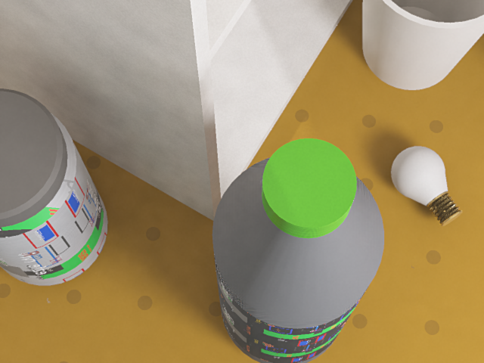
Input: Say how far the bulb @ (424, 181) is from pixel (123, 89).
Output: 18.0 cm
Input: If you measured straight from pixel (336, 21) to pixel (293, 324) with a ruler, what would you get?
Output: 23.7 cm
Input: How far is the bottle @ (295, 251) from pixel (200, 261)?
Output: 18.9 cm
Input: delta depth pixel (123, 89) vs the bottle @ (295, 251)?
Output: 7.3 cm
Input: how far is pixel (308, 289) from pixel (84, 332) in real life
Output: 19.4 cm
